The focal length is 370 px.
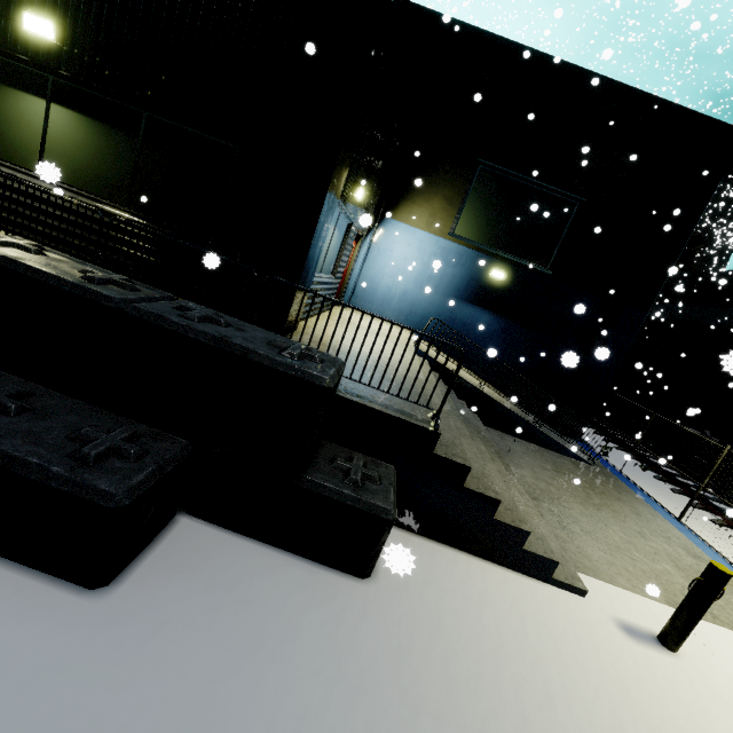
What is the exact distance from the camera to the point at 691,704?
3.62 m

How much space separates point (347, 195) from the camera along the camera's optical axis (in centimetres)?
766

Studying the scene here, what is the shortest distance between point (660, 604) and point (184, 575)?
616cm

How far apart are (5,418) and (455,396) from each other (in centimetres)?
872

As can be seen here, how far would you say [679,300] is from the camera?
26.5 meters

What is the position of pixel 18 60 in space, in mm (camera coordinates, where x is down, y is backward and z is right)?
(-4513, -5398, -5120)

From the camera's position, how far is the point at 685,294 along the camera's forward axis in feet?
85.8

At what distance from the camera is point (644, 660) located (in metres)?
3.96

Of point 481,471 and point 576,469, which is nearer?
point 481,471

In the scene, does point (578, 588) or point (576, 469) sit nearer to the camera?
point (578, 588)

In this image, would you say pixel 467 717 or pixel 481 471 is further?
pixel 481 471

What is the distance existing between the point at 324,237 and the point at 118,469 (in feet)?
15.2

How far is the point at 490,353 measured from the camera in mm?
6086

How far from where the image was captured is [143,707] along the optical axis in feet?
7.03

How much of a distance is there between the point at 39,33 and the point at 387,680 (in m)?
8.81

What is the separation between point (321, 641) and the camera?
290cm

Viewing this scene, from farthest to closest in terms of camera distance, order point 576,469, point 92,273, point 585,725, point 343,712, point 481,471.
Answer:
point 576,469
point 481,471
point 92,273
point 585,725
point 343,712

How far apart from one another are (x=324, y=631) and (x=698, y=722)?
3.69 meters

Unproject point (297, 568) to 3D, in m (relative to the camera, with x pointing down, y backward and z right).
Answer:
(1.91, -3.47, -0.66)

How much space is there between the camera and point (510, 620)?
12.5 ft

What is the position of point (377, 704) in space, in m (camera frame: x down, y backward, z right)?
(2.41, -2.61, 0.08)

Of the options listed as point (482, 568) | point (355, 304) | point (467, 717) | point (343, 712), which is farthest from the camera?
point (355, 304)

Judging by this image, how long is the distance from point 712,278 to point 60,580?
2283 centimetres
